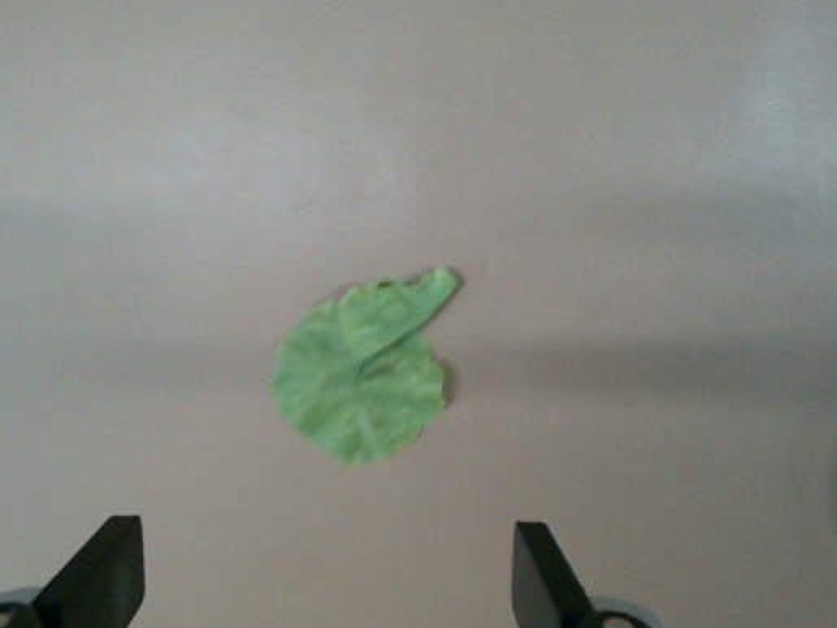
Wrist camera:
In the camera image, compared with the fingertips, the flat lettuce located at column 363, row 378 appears higher.
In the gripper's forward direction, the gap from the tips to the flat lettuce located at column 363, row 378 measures 236 mm.
